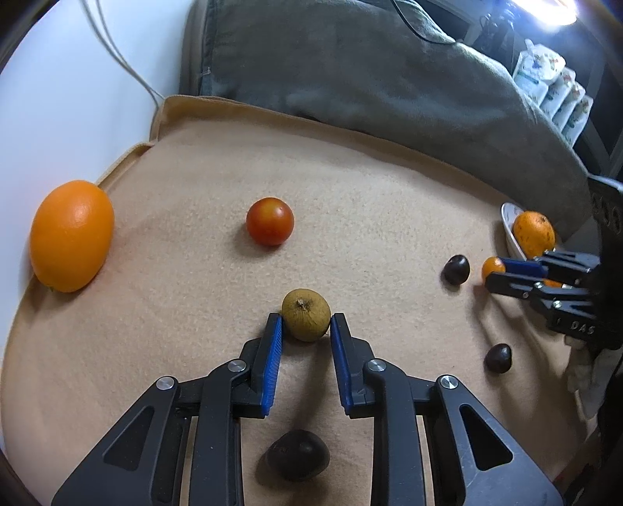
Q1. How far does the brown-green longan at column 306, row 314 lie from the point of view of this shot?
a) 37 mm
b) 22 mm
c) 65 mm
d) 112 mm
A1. d

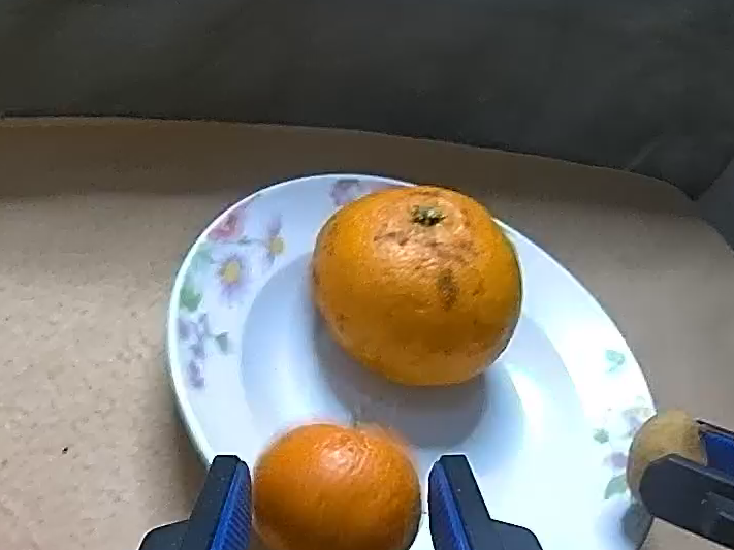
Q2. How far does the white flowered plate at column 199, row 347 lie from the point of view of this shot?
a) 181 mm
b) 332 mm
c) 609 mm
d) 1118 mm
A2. a

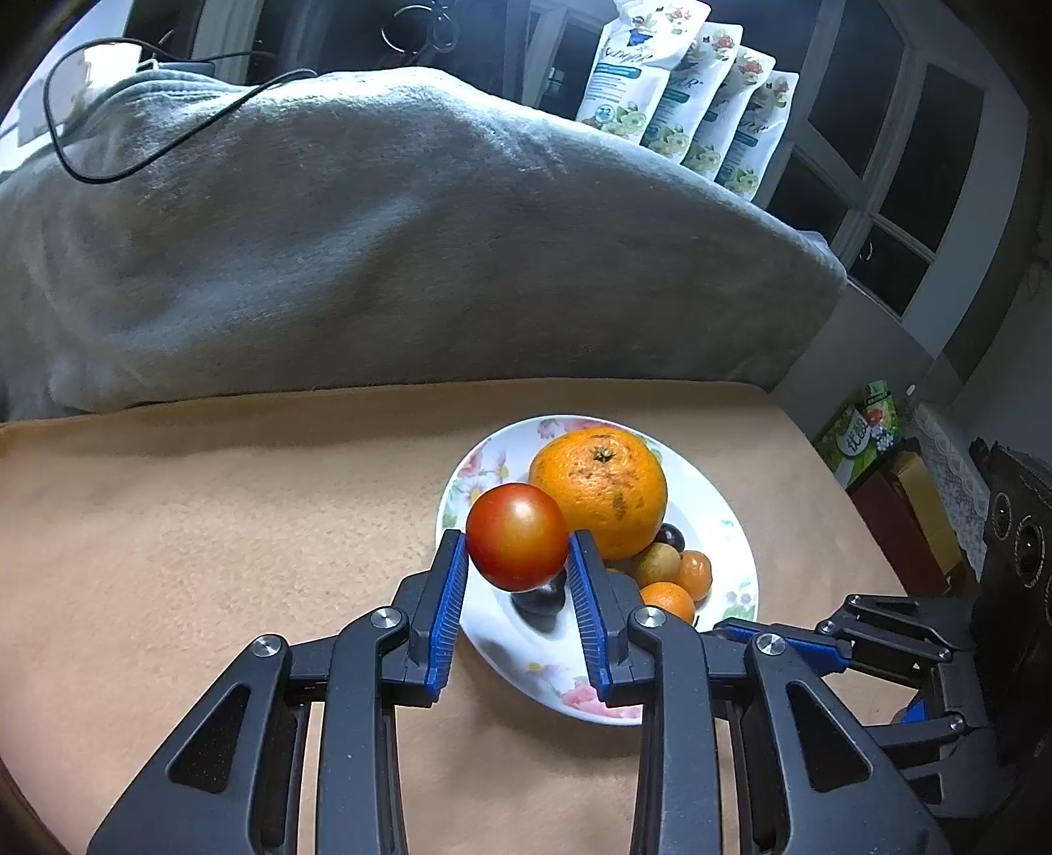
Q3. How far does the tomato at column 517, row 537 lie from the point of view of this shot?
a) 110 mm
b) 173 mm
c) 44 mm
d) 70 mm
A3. a

